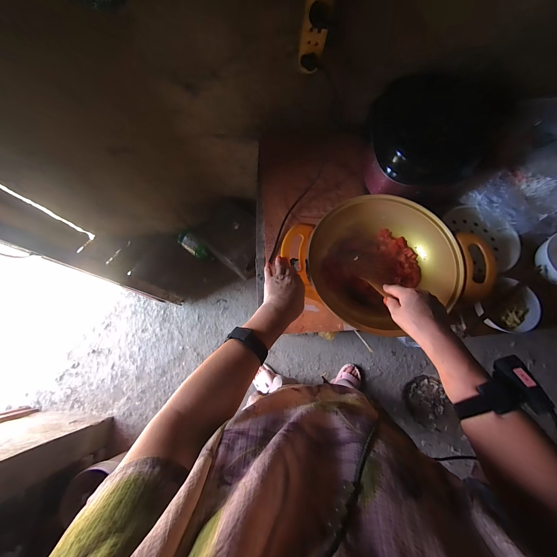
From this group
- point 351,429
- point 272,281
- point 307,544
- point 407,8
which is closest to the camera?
point 307,544

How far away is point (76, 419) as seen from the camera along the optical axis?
1.232 m

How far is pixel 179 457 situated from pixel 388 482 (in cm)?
19.6

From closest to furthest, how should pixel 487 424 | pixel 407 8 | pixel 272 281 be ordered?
pixel 487 424, pixel 272 281, pixel 407 8

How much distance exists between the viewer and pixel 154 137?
105.0 cm

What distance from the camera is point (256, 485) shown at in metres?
0.179

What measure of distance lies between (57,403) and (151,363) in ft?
1.730

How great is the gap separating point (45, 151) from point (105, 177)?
0.740ft

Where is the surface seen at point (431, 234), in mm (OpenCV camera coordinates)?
(379, -108, 608)

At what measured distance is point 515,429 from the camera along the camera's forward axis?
0.939 ft

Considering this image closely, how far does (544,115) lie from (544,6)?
262mm

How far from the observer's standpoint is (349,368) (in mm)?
1290

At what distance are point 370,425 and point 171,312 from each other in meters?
1.397

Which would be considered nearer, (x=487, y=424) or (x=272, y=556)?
(x=272, y=556)

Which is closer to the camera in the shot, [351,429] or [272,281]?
[351,429]

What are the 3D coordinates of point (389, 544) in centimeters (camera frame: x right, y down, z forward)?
(7.4, 17.6, 16.3)

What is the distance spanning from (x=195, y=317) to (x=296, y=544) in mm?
1364

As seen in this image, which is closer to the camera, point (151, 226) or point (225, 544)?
point (225, 544)

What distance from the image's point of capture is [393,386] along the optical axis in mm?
1311

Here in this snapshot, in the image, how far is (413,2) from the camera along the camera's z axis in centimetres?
57.2

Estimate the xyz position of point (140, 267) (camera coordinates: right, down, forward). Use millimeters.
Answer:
(-824, -68, 1472)

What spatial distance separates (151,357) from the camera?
1.408m

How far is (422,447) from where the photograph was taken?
124.4 centimetres
